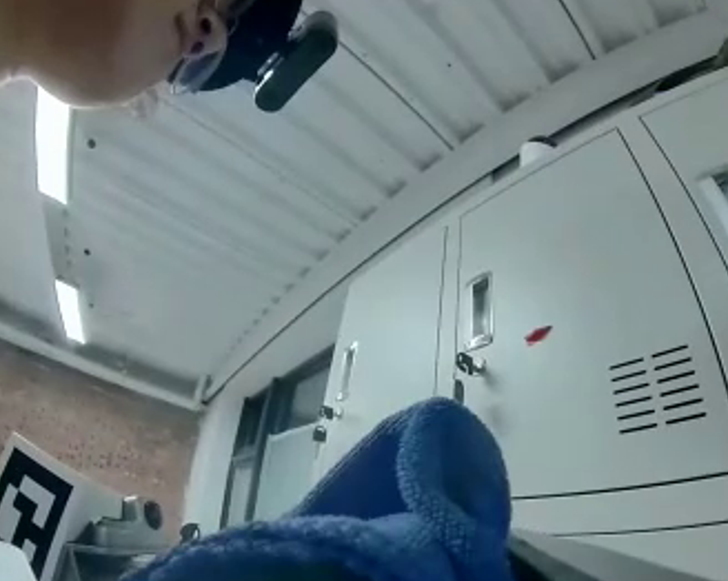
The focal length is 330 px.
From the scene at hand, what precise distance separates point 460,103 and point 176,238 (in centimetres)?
208.0

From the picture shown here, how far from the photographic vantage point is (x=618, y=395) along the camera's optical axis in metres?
0.20

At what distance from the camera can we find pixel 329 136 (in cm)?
167.7

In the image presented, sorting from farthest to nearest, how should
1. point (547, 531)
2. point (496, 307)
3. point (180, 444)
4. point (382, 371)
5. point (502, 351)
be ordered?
point (180, 444), point (382, 371), point (496, 307), point (502, 351), point (547, 531)

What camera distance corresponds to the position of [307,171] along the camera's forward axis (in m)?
1.87

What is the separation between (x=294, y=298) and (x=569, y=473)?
99.88 inches

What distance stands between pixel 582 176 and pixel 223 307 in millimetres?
3182

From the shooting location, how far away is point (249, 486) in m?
3.04

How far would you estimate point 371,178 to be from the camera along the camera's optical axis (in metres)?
1.82

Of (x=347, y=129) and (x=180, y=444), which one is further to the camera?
(x=180, y=444)

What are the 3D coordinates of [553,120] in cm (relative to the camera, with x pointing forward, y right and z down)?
(113.6, 67.9, -69.8)

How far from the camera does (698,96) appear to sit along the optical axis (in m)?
0.26

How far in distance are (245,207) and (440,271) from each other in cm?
191.6

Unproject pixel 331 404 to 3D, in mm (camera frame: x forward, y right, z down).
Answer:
(578, -62, 195)

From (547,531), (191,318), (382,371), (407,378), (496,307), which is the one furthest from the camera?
(191,318)

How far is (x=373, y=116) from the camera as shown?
60.73 inches

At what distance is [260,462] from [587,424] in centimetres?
353.0

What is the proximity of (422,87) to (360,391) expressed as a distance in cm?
136.6

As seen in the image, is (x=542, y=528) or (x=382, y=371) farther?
(x=382, y=371)

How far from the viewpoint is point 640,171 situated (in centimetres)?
28.4

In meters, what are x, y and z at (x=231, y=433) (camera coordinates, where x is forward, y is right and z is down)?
(3.967, -1.685, 1.650)

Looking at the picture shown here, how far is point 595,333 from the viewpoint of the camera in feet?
0.80

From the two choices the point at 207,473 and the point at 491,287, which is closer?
the point at 491,287
